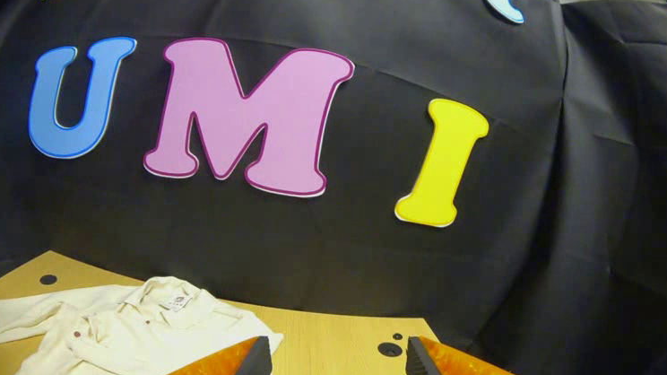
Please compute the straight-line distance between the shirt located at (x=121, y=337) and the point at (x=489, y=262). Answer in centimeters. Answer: Somewhere around 90.7 cm.
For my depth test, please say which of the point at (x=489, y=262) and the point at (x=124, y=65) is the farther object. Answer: The point at (x=489, y=262) is the farther one.
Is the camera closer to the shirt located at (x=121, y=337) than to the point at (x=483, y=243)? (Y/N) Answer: Y
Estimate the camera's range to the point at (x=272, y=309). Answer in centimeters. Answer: Roughly 63.0 cm from the viewpoint.
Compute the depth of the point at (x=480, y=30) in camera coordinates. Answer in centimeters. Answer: Looks like 58.9 cm.
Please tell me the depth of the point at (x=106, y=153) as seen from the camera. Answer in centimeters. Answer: That's 46.6 cm.
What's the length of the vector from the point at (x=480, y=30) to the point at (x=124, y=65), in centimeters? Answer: Close to 84.4 cm.
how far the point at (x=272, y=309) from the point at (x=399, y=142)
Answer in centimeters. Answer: roughly 52.9 cm
